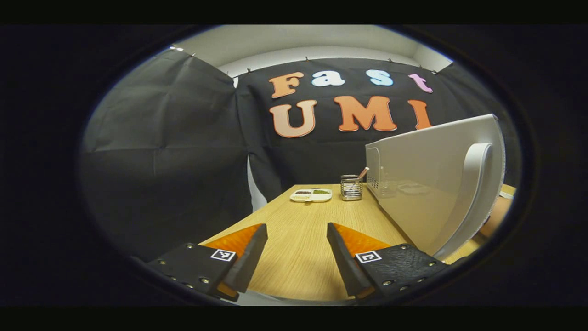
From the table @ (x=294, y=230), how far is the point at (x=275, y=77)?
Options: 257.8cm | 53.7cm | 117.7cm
117.7cm

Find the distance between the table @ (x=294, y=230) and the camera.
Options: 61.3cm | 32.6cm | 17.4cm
32.6cm

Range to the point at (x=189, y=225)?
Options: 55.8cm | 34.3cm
55.8cm

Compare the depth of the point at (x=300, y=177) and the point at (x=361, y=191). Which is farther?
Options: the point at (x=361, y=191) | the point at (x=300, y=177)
the point at (x=300, y=177)

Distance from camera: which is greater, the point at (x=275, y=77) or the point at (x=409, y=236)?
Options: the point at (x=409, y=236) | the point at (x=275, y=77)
the point at (x=275, y=77)

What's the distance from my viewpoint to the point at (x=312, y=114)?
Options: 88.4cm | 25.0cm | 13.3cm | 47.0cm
88.4cm

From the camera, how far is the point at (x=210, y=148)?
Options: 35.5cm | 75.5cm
75.5cm

